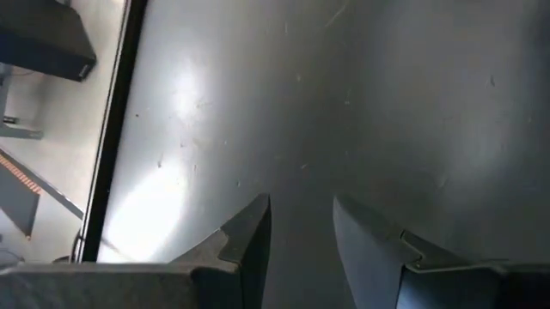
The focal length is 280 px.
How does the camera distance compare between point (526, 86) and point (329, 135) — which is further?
point (329, 135)

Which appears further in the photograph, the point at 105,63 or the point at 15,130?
the point at 15,130

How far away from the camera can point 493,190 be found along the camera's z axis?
0.226 meters

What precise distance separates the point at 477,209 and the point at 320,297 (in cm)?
17.2

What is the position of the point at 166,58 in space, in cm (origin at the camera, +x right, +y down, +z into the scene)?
(-17.2, -15.3, 42.9)

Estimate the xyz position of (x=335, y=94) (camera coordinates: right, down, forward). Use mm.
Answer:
(62, -66, 294)

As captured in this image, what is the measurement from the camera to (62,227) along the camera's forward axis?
85.22 inches

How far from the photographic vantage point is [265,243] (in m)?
0.092

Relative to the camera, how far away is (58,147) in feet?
7.594

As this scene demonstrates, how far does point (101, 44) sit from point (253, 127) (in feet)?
7.566

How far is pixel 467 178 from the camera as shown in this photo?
0.771 feet

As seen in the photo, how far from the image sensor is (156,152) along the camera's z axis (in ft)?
1.412

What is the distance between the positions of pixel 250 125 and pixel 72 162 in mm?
2430

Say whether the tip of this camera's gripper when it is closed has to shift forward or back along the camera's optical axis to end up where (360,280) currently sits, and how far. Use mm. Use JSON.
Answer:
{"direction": "back", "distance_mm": 28}

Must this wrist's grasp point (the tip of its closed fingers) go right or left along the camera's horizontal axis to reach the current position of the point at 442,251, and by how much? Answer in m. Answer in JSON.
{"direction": "right", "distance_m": 0.028}

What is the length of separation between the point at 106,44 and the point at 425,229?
8.020 feet

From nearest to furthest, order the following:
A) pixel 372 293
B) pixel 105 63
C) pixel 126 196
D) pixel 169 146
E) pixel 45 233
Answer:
pixel 372 293 < pixel 169 146 < pixel 126 196 < pixel 105 63 < pixel 45 233

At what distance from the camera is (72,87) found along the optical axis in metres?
2.240

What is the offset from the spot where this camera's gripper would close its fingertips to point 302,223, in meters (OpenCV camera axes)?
(0.018, 0.053, 0.196)

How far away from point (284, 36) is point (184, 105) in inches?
6.95

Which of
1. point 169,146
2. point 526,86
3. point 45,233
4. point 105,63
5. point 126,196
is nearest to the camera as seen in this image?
point 526,86

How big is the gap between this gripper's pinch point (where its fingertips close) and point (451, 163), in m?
0.194

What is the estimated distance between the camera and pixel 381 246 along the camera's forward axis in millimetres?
66

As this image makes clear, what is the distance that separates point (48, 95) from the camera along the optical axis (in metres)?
2.430

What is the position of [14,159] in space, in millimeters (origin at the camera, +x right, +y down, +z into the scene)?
(-2605, 16, 2726)

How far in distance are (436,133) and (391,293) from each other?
225mm

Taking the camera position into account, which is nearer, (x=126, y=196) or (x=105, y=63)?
(x=126, y=196)
